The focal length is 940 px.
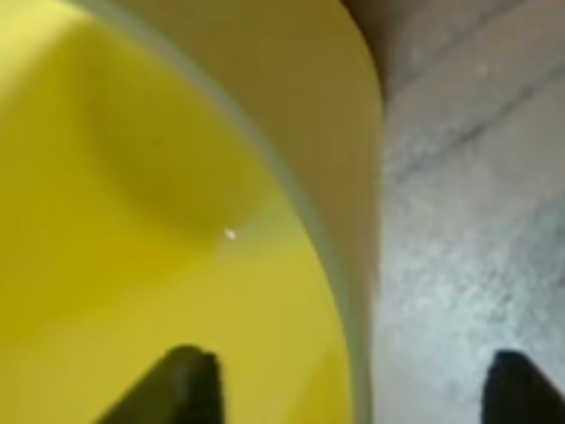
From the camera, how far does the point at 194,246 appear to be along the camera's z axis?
0.17 m

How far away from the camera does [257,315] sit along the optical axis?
15.3cm

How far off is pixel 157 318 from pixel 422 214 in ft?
0.16

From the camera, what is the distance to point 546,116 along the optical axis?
15.2 cm

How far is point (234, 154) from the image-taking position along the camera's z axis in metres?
0.16

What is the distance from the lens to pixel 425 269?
168 mm

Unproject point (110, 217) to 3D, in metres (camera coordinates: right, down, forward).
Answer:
(-0.029, 0.001, 0.163)

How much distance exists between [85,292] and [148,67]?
39 millimetres

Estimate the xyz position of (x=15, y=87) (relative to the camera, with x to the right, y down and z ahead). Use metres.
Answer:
(-0.041, -0.019, 0.145)

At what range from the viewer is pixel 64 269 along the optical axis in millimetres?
151

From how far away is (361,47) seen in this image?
149 mm

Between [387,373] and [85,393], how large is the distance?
0.06 meters

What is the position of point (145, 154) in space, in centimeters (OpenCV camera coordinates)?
(-2.4, -1.0, 16.6)

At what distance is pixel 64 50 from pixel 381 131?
5.4 cm

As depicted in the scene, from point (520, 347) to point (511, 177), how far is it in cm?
3.3

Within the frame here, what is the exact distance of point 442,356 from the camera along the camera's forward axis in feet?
0.57

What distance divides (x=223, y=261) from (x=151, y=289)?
0.01m

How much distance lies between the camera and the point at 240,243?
16.8 cm
